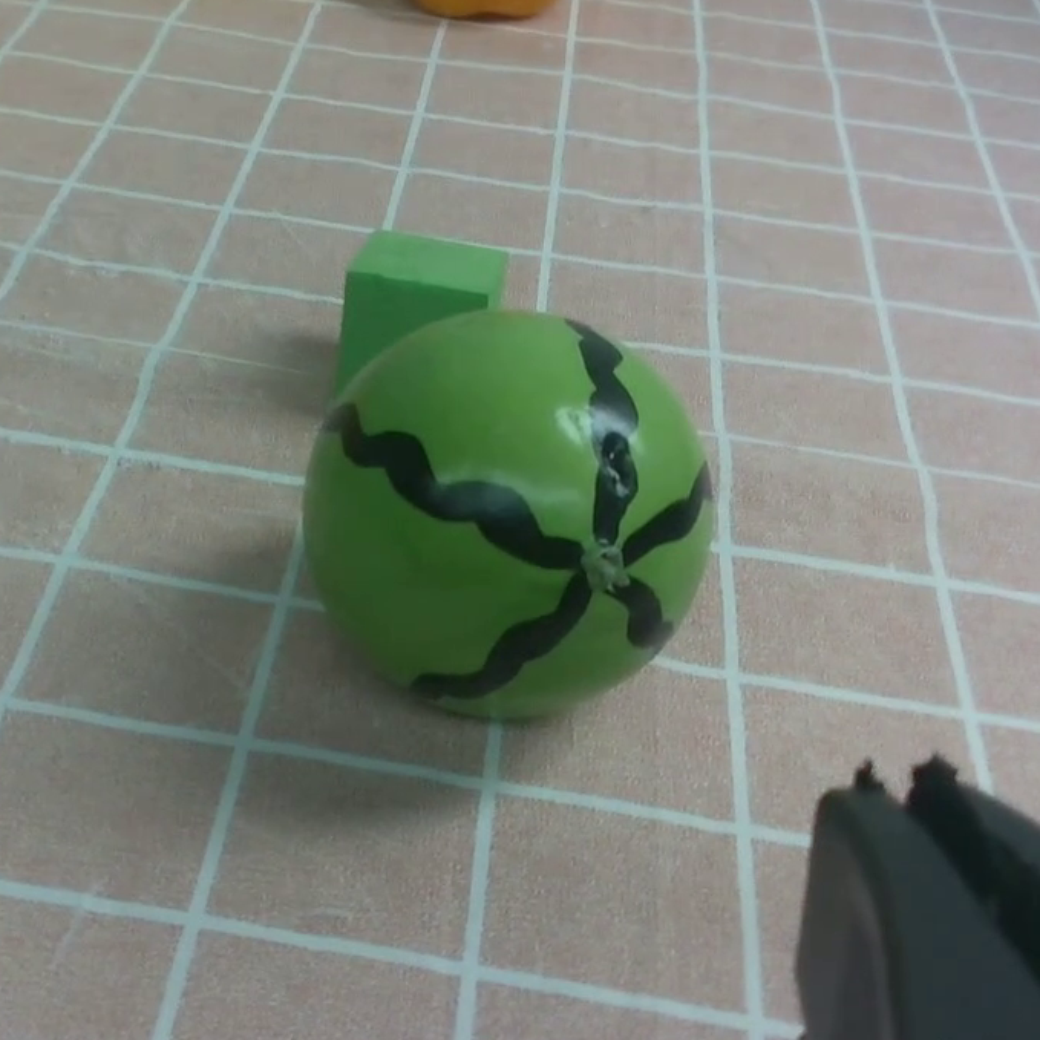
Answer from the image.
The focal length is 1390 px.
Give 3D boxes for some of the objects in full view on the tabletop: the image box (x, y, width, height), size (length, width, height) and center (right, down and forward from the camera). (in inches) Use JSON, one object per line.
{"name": "green toy watermelon", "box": [303, 309, 411, 411], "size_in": [2.8, 1.7, 3.1], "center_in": [-0.2, 0.4, 10.3]}

